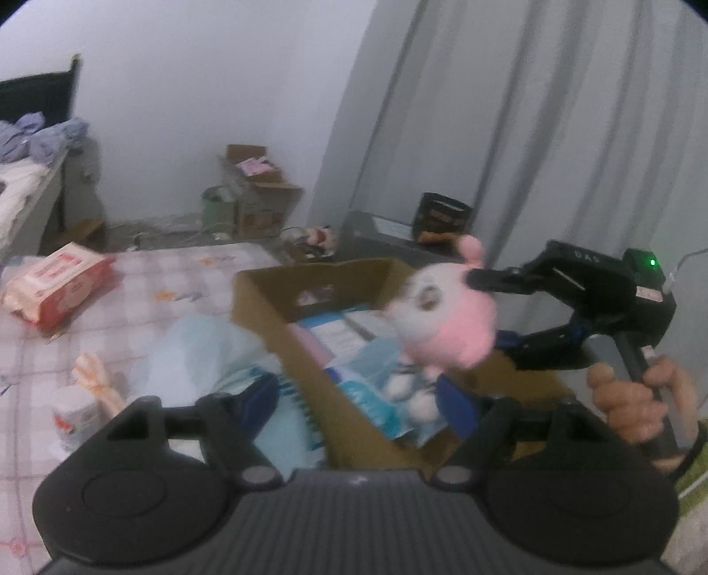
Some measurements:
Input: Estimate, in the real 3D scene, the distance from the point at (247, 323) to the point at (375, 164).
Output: 150.2 cm
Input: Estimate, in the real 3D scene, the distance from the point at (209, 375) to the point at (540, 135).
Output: 135.4 cm
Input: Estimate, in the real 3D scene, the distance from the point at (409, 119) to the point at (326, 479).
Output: 167.1 cm
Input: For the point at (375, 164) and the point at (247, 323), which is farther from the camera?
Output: The point at (375, 164)
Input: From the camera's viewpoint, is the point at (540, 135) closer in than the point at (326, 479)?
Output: No
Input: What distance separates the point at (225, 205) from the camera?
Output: 157.2 cm
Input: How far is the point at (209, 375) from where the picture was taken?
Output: 22.8 cm
